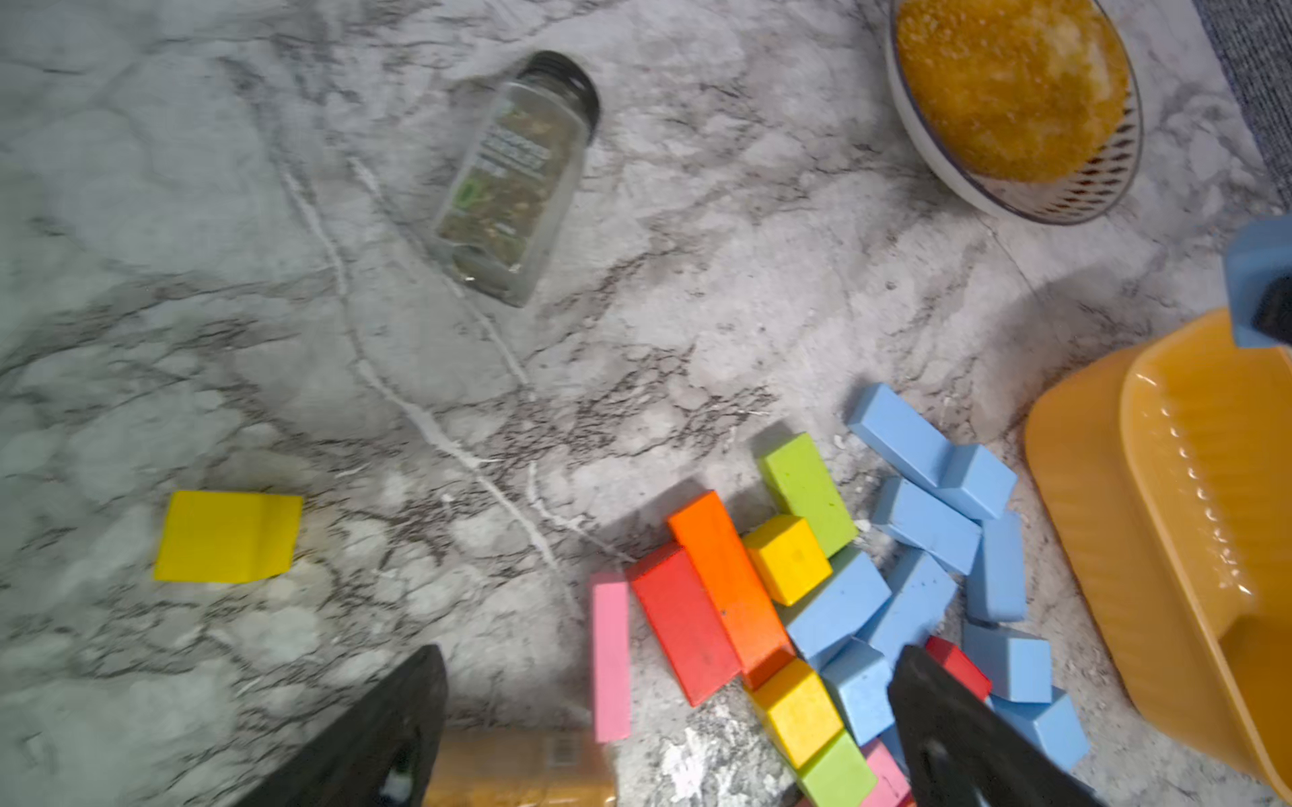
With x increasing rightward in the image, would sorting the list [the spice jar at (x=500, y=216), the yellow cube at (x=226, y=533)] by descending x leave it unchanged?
Yes

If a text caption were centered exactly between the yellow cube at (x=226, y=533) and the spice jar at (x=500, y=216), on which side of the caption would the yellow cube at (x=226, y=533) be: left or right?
Left

